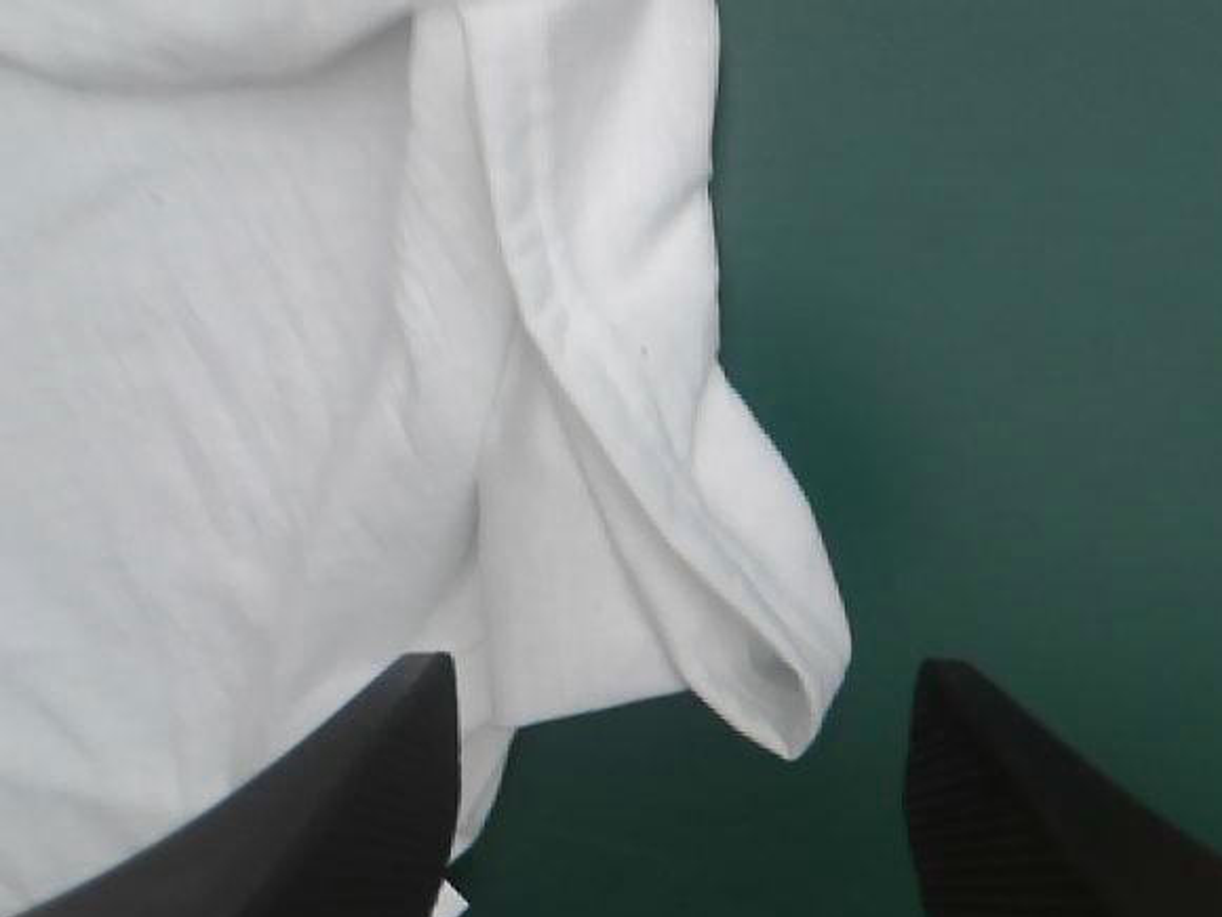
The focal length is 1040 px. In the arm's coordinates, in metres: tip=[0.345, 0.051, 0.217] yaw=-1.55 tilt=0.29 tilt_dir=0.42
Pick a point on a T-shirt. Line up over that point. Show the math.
T-shirt: at (738, 612)
Going straight down, the gripper lands at: (732, 554)
Gap right in the image ≈ 0.001 m
Gap up in the image ≈ -0.014 m
Image right, in the arm's axes = (cos(yaw), sin(yaw)) = (cos(-1.55), sin(-1.55)) = (0.021, -1.000)
Image up, in the arm's axes = (-sin(yaw), cos(yaw)) = (1.000, 0.021)
Move = gap right × image right + gap up × image up = 0.001 × (0.021, -1.000) + (-0.014) × (1.000, 0.021) = (-0.014, -0.001) m
New position = tip + move = (0.345, 0.051) + (-0.014, -0.001) = (0.331, 0.050) m
Distance to move = √((-0.014)² + (-0.001)²) = 0.014 m
Lined up before moving (within 0.02 m)? 0.014 < 0.02, so yes
